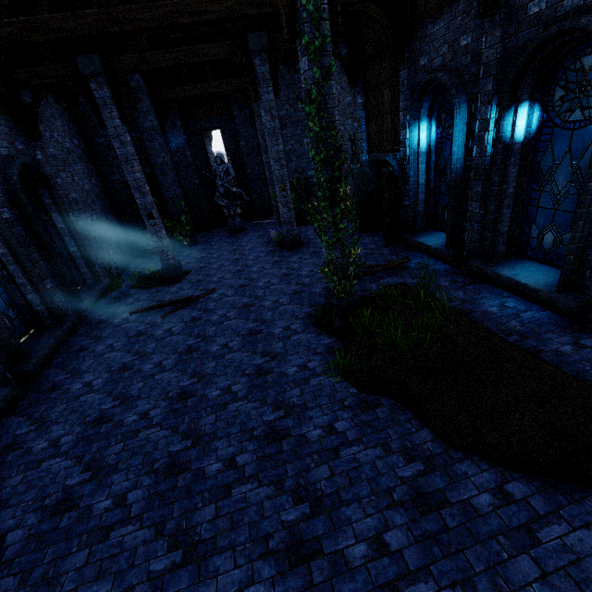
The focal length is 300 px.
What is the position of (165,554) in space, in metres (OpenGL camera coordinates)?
(-1.48, -2.92, -3.34)

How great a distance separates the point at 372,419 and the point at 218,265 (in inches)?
370

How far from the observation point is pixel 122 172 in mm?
13906

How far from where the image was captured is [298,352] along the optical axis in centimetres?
616

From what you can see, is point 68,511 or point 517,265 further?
point 517,265

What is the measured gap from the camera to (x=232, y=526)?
347 cm

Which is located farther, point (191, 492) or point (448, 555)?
point (191, 492)

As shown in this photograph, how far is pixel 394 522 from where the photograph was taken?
128 inches

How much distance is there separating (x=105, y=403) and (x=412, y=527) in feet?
18.4

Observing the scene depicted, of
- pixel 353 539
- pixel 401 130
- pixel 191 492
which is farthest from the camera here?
pixel 401 130

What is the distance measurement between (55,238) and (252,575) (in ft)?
36.4

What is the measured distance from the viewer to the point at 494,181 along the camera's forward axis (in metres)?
6.12

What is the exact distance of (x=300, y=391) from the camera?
17.0 feet

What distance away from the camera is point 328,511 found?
345 cm

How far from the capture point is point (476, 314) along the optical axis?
630cm

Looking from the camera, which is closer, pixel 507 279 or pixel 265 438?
pixel 265 438

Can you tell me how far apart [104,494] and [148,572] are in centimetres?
140

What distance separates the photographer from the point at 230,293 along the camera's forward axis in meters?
9.41

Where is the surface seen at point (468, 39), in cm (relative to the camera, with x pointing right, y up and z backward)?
(358, 533, -614)

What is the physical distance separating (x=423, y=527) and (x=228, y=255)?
38.2ft

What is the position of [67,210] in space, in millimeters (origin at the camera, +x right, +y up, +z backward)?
(-7487, 2798, -9680)

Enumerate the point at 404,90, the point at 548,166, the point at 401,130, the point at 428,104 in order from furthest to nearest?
the point at 401,130 → the point at 404,90 → the point at 428,104 → the point at 548,166

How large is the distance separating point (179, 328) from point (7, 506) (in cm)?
440
